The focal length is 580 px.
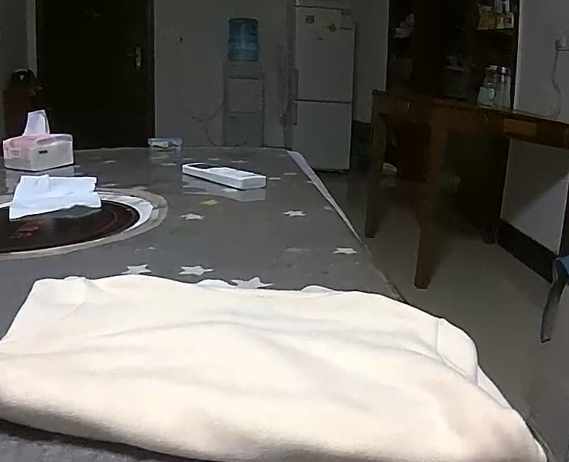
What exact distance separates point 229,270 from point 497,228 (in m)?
2.981

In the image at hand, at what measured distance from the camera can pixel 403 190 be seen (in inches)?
165.62

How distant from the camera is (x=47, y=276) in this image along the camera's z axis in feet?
1.434

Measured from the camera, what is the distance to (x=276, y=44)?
192.38 inches

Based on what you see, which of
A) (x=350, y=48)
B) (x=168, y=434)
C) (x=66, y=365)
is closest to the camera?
(x=168, y=434)

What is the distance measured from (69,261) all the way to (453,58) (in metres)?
4.240

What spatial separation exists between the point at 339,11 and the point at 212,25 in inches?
43.16

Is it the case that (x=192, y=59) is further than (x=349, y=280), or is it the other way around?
(x=192, y=59)

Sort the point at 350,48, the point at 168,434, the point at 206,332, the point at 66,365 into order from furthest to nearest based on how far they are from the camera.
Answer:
the point at 350,48 > the point at 206,332 > the point at 66,365 > the point at 168,434

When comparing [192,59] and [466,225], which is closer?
[466,225]

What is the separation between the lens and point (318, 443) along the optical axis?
0.716 ft

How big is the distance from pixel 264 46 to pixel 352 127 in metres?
1.040

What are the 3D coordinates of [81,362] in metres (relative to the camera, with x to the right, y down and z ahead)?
(-0.095, 0.059, 0.252)

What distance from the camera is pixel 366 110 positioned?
16.127 feet

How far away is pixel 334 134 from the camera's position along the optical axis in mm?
4796

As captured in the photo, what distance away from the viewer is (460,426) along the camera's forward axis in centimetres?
22.1

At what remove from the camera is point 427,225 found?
238.1 cm

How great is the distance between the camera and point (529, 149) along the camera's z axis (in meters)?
2.801

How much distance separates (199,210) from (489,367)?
4.649ft

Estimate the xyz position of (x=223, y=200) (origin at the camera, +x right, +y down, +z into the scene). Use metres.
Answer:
(-0.074, -0.038, 0.704)

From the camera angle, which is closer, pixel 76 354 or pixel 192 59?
pixel 76 354

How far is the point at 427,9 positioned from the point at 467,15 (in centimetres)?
75.0

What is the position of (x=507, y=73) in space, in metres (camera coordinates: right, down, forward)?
(1.143, -0.862, 2.756)
